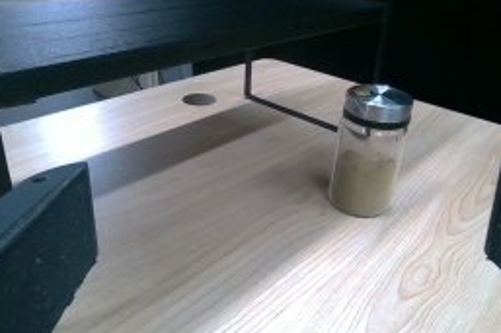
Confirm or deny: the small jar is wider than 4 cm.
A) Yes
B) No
A)
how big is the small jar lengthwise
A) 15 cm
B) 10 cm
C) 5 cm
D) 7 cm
A)
